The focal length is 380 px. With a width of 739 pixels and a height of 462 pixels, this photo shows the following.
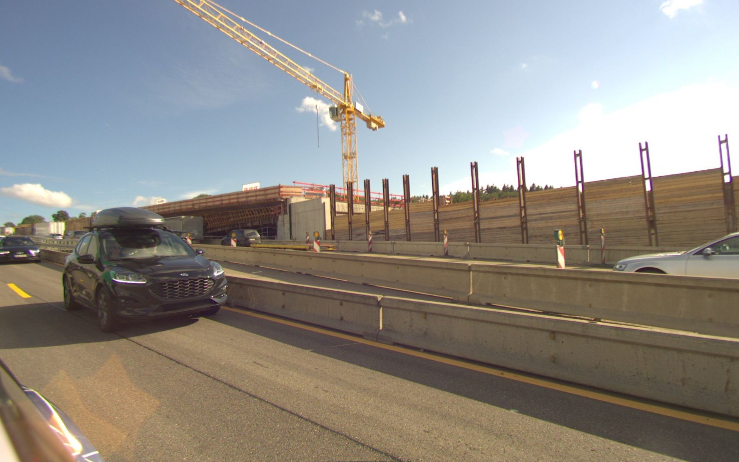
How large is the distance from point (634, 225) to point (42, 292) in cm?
2507

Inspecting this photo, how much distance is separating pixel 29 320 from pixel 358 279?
283 inches

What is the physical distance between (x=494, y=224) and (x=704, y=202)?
1021 centimetres

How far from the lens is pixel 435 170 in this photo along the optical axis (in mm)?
27851

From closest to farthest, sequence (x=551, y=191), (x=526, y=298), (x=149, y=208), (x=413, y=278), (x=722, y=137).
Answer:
(x=526, y=298) → (x=413, y=278) → (x=722, y=137) → (x=551, y=191) → (x=149, y=208)

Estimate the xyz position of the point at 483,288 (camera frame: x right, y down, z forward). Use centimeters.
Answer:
(242, 115, 776)

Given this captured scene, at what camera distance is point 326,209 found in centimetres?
3684

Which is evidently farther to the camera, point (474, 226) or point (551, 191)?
point (474, 226)

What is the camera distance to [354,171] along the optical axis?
7222 centimetres

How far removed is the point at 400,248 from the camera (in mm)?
24604

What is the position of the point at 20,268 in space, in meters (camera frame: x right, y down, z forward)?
(-16.75, 1.86, 18.75)

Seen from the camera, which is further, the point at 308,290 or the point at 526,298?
the point at 308,290

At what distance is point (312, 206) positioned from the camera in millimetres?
37313

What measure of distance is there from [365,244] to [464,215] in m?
7.16

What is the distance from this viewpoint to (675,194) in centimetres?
1904

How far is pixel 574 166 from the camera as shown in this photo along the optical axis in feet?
71.7

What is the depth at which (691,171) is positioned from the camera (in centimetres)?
1867

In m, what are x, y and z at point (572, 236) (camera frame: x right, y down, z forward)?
(11.96, 0.36, 21.96)

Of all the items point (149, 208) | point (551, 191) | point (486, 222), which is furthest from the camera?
point (149, 208)

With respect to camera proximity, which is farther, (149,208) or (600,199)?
(149,208)

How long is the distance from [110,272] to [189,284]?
1.21 metres

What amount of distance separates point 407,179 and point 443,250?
9.23 meters

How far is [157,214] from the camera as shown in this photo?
190 ft
